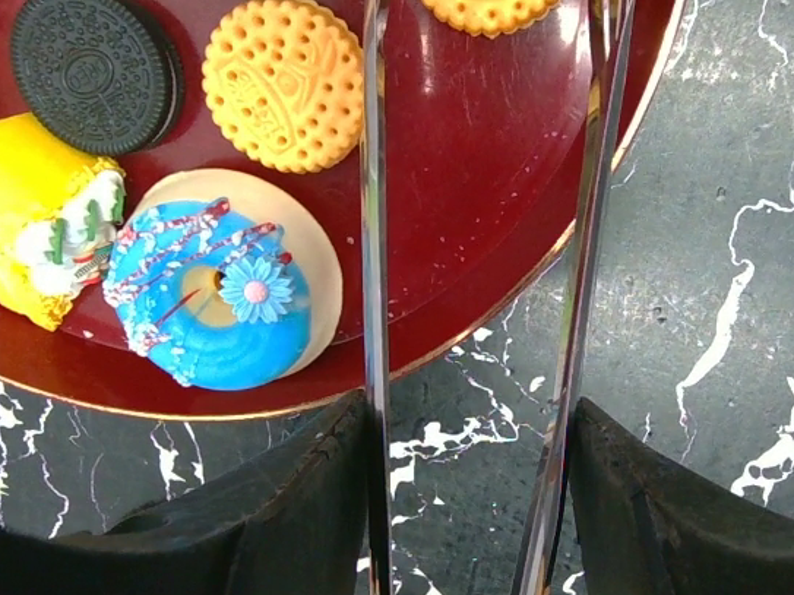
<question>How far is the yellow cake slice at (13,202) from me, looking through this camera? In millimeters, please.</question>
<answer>169 millimeters</answer>
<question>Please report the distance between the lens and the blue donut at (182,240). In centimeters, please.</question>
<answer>17.3 centimeters</answer>
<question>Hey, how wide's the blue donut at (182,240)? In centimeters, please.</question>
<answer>6.1 centimeters</answer>
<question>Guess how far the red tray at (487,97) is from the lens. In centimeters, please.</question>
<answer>18.5 centimeters</answer>
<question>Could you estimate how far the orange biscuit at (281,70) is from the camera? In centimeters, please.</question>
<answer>17.4 centimeters</answer>
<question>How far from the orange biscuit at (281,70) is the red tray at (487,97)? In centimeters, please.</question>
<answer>5.8 centimeters</answer>
